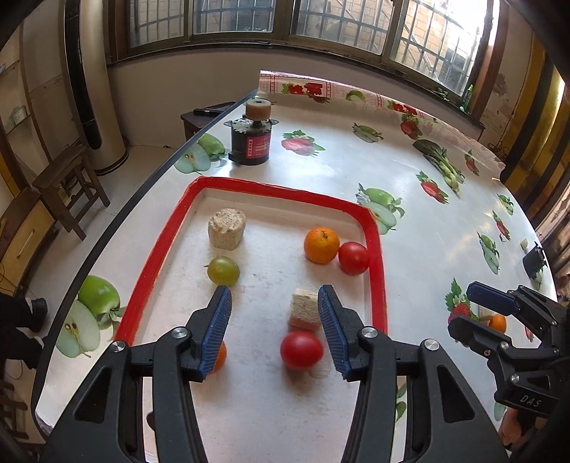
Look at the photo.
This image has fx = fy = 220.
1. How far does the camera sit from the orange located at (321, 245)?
7.7 in
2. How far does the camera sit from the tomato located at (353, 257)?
7.7 in
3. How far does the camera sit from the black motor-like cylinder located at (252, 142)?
10.8 in
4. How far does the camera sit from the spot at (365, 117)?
18.2 in
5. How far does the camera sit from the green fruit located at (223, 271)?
6.9 in
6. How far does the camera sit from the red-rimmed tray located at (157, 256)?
6.9 in
